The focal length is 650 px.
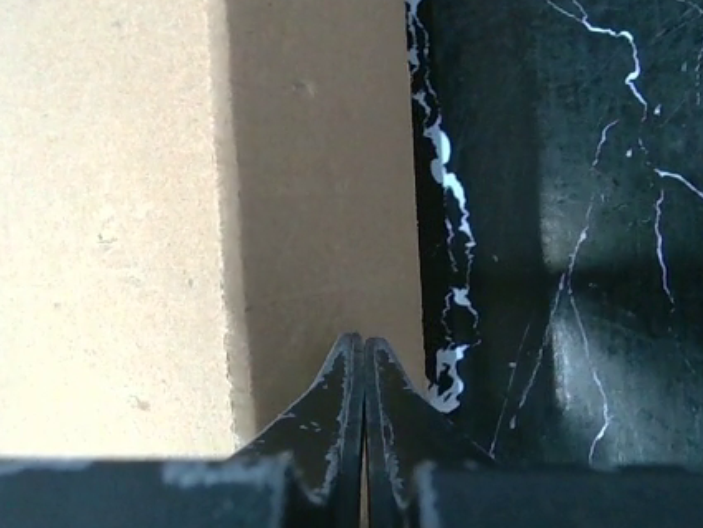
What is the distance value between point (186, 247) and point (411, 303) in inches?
2.30

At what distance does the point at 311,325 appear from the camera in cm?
14.1

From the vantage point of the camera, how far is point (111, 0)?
15.1cm

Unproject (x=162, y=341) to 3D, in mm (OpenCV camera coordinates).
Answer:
(-43, 18, 150)

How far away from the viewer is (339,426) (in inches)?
3.78

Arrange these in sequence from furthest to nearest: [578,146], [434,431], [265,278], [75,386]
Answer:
1. [75,386]
2. [578,146]
3. [265,278]
4. [434,431]

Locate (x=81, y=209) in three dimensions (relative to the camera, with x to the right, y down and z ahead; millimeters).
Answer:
(-70, -14, 169)

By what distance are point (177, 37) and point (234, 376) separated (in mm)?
71

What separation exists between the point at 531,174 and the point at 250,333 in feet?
0.285

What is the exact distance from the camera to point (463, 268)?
0.613 feet

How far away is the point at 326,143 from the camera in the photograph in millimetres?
145

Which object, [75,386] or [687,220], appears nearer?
[687,220]

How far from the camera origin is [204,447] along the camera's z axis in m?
0.144

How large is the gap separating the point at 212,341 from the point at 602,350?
0.098 m

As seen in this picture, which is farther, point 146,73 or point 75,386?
point 75,386

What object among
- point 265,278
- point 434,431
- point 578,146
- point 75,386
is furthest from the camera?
point 75,386

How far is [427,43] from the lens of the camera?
0.184 metres

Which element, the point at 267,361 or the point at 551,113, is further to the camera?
the point at 551,113

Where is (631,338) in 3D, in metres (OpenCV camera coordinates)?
(0.070, 0.019, 0.160)

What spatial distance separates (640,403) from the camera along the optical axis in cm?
16.1

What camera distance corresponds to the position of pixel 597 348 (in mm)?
166

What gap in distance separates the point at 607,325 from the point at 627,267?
0.052 feet
